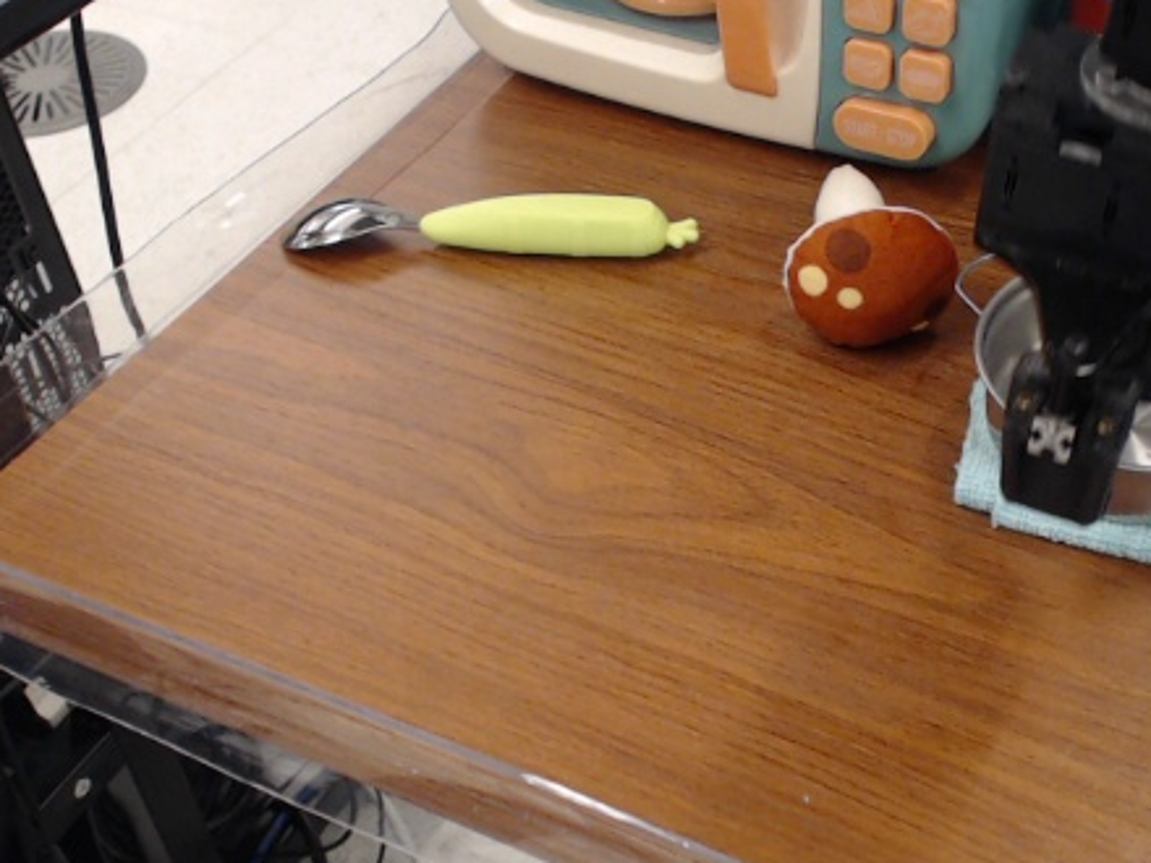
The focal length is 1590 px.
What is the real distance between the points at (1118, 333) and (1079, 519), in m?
0.06
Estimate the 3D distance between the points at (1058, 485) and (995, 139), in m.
0.09
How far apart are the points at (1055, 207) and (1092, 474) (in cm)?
6.4
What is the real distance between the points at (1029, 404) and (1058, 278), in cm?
3.0
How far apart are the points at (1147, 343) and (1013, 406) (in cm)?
7.5
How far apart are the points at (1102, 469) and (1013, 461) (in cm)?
2.3
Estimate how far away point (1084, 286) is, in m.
0.37
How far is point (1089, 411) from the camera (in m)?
0.37
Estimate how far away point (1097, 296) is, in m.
0.37
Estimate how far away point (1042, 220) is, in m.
0.38
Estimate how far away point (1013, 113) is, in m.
0.36
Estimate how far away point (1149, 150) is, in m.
0.35
